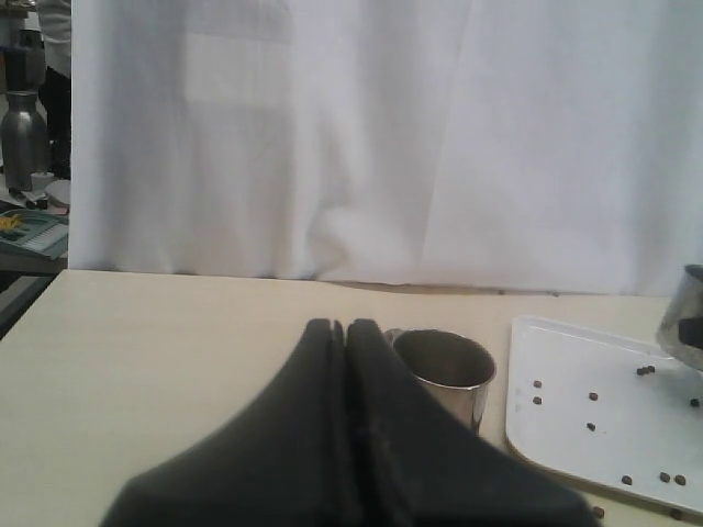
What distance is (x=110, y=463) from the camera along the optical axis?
0.395 m

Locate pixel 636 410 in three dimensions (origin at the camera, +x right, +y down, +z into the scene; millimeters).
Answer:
(271, 161, 515)

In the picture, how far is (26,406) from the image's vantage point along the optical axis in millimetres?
441

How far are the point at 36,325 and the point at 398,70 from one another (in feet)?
1.545

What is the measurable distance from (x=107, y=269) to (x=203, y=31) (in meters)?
0.312

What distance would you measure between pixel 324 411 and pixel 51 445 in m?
0.414

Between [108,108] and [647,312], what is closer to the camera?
[108,108]

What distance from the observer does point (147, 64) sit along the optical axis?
23.32 inches

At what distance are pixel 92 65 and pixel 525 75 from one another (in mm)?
488

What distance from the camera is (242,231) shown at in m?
0.674

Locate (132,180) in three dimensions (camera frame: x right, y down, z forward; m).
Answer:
(-0.254, -0.068, 0.637)

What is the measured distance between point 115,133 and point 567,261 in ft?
1.937

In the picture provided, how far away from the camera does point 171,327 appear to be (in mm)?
572

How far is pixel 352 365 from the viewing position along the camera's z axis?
0.097 meters

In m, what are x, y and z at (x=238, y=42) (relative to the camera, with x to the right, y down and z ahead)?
(-0.120, -0.213, 0.591)

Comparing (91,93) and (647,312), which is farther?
(647,312)

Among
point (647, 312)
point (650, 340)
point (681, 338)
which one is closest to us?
point (681, 338)

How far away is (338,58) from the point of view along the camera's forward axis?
60.9 cm

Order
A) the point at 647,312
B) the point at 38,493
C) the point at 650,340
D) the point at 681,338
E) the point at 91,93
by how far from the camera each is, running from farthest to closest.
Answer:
1. the point at 647,312
2. the point at 650,340
3. the point at 91,93
4. the point at 681,338
5. the point at 38,493

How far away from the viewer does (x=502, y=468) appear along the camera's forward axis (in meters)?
0.063

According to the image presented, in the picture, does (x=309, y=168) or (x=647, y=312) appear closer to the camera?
(x=309, y=168)

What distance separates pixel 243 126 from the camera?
2.047 feet

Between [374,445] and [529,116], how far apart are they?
2.155 feet
